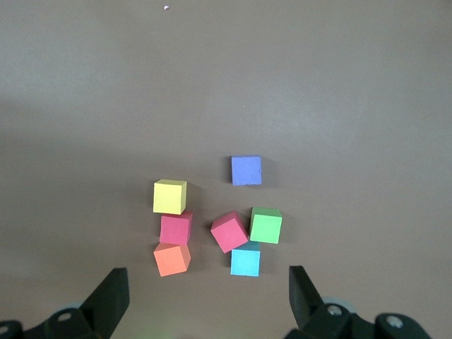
Q1. Which side of the yellow block at (170, 192) are the gripper jaws on in the image, right or left?
(1) right
(2) left
A1. 1

Q2. Which sideways direction, as seen in the image, moves the gripper toward the pink block at (228, 229)?
(1) left
(2) right
A2. 2

